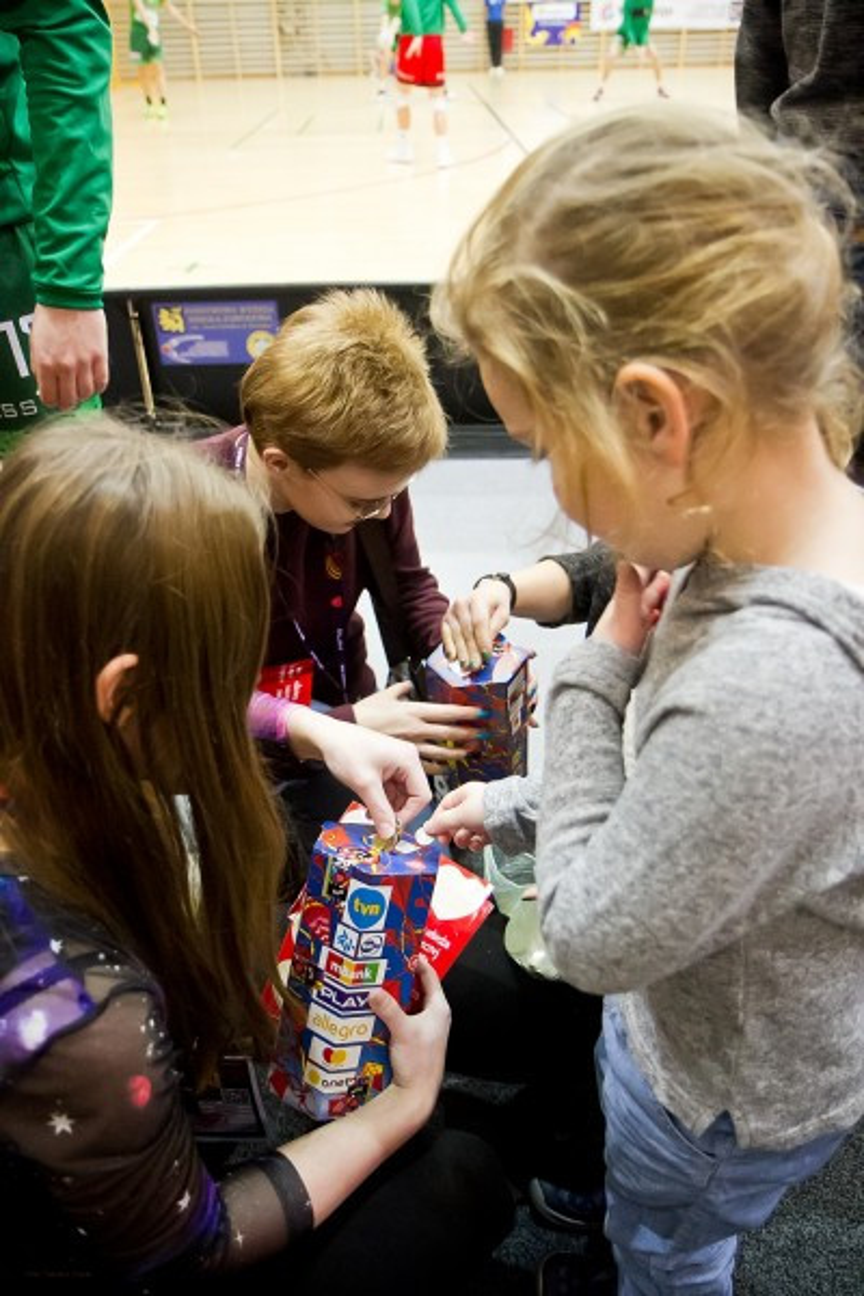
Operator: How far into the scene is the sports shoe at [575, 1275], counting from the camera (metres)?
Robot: That's 1.49m.
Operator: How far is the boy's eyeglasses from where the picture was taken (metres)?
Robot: The boy's eyeglasses sits about 1.66m away.
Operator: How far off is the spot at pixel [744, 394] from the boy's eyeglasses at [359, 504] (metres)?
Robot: Looks like 0.73m.
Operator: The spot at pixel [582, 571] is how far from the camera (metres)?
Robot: 1.77m, roughly.
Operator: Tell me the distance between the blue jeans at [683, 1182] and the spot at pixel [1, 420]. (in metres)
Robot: roughly 1.20m
